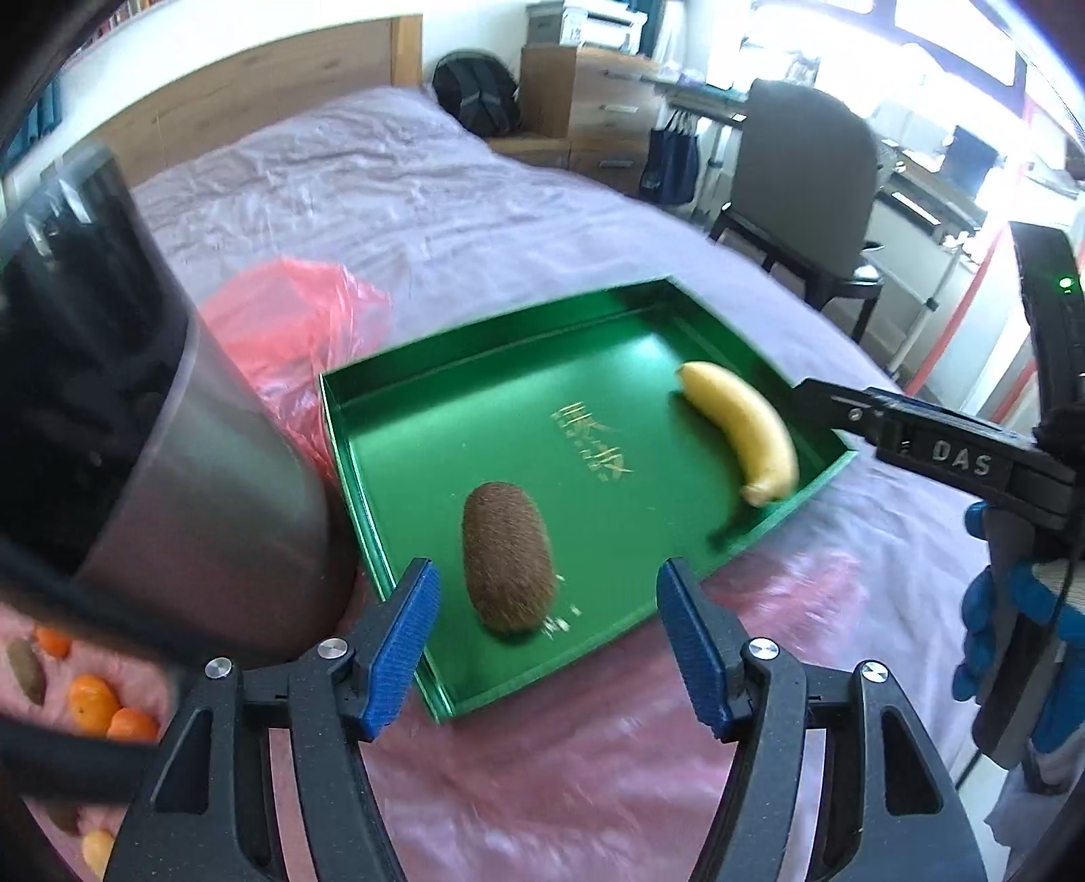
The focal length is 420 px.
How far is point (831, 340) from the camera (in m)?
0.360
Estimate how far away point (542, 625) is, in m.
0.182
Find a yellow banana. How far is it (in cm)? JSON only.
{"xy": [742, 424], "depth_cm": 24.5}
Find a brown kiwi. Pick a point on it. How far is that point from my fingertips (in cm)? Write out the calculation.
Where the fingertips would meet: at (542, 566), depth ≈ 13.1 cm
Brown kiwi: at (508, 564), depth ≈ 18.3 cm
Ahead = object depth − fingertip depth = 18.3 − 13.1 = 5.2 cm
Right of the fingertips ≈ -1.5 cm
Down from the fingertips ≈ 1.3 cm
Total distance = √(ahead² + right² + down²) = √(5.2² + (-1.5)² + 1.3²) = 5.6 cm
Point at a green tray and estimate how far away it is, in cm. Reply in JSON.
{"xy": [434, 434], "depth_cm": 25.7}
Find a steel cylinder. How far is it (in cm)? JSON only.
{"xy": [203, 488], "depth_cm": 9.9}
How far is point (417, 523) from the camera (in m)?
0.223
